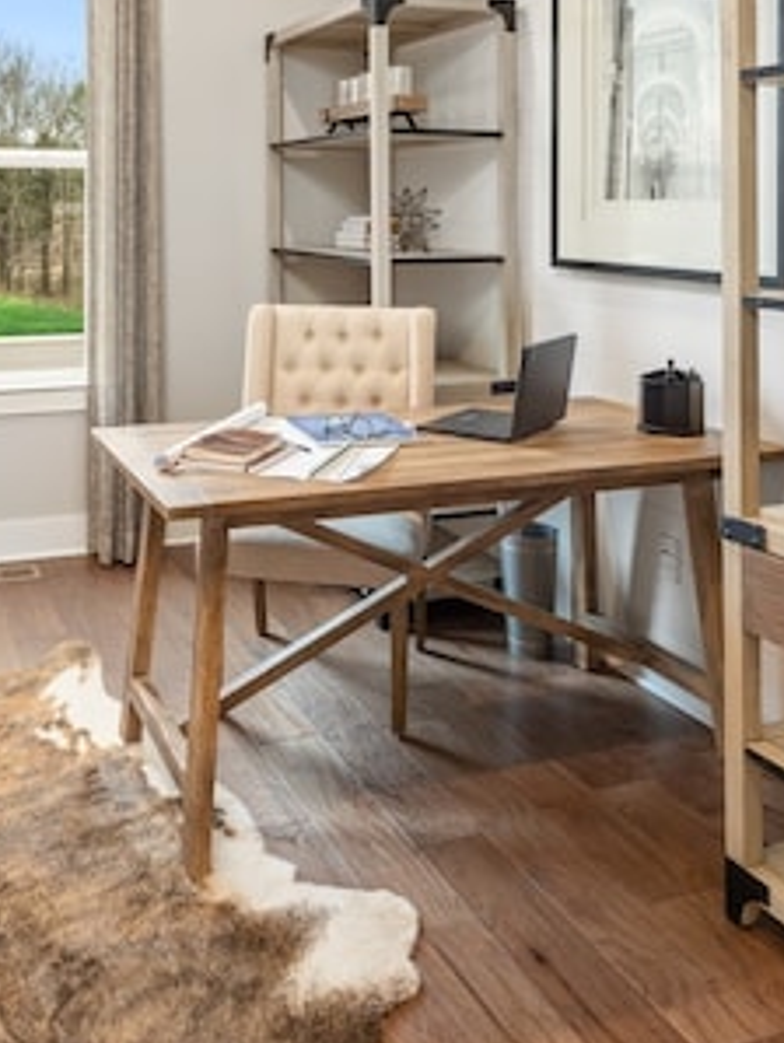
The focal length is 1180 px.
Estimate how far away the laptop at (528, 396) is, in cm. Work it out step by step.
Edge pixels: (443, 435), (576, 334)
True size ≈ 40.2 cm
Size in pixels = √((576 - 443)² + (435 - 334)²) = 167 px
Depth = focal length × true size / size in pixels = 1180 × 40.2 / 167 = 284.0 cm
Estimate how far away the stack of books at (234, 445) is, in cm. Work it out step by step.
Edge pixels: (189, 446), (288, 446)
True size ≈ 22.1 cm
Size in pixels = 288 - 189 = 99 px
Depth = focal length × true size / size in pixels = 1180 × 22.1 / 99 = 263.4 cm
